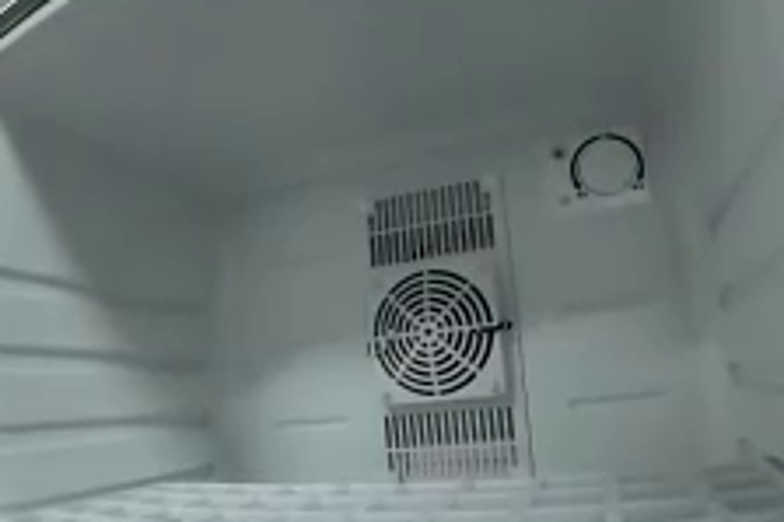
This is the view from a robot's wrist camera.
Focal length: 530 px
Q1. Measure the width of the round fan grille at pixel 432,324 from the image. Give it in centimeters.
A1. About 7.7 cm

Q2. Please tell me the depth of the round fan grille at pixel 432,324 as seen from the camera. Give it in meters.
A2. About 0.339 m

